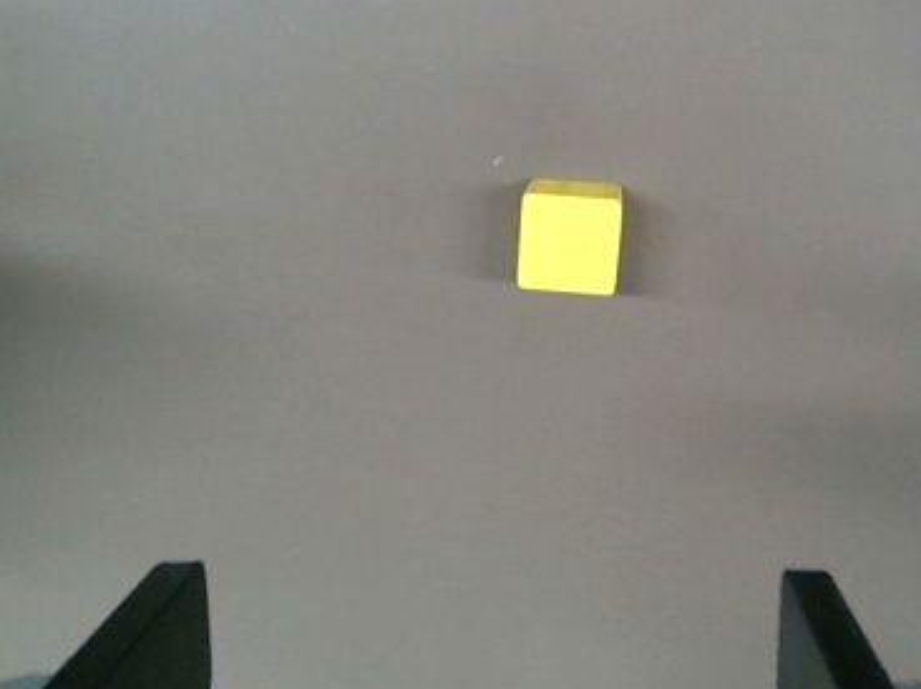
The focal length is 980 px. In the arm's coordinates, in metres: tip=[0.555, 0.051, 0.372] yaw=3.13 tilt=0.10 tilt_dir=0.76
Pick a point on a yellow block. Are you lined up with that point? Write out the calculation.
Yellow block: at (569, 247)
Going straight down, the gripper lands at: (585, 239)
Offset right in the image ≈ -0.007 m
Offset up in the image ≈ -0.004 m
Image right, in the arm's axes = (cos(yaw), sin(yaw)) = (cos(3.13), sin(3.13)) = (-1.000, 0.012)
Image up, in the arm's axes = (-sin(yaw), cos(yaw)) = (-0.012, -1.000)
Move = offset right × image right + offset up × image up = -0.007 × (-1.000, 0.012) + (-0.004) × (-0.012, -1.000) = (0.007, 0.004) m
New position = tip + move = (0.555, 0.051) + (0.007, 0.004) = (0.562, 0.055) m
Length of the move = √(0.007² + 0.004²) = 0.008 m
Lined up (within 0.02 m)? 0.008 < 0.02, so yes
